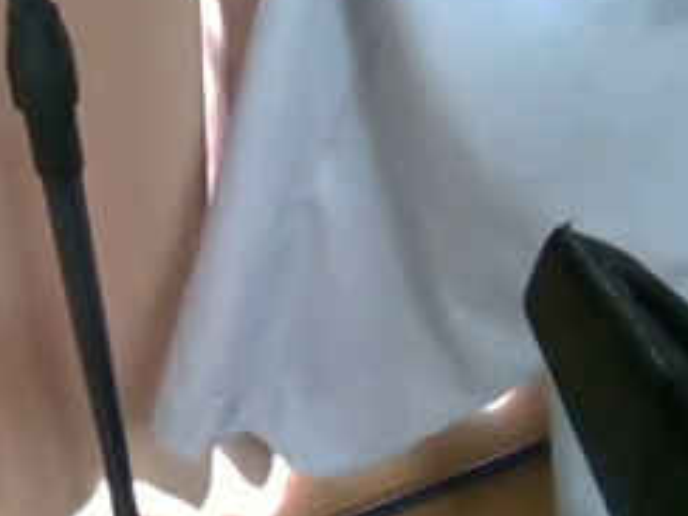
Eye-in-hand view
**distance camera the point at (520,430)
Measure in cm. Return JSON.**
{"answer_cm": 122.0}

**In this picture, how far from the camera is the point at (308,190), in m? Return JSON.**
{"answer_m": 0.646}

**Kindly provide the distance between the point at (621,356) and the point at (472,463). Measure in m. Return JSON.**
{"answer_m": 1.072}

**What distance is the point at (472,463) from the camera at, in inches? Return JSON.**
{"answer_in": 46.5}

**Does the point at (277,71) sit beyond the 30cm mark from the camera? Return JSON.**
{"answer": true}

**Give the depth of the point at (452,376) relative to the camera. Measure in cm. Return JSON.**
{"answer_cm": 76.0}

